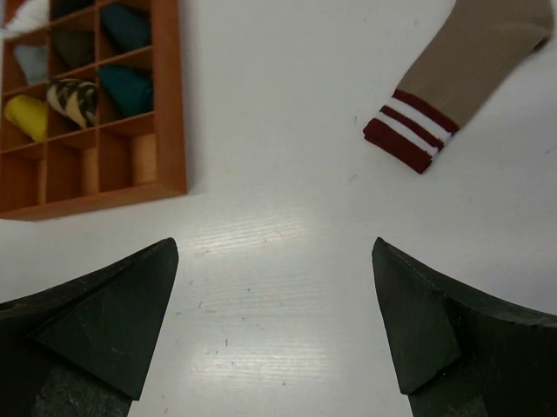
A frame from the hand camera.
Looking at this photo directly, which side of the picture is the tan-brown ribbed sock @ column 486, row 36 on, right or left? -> right
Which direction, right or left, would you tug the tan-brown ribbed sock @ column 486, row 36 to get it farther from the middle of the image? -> right
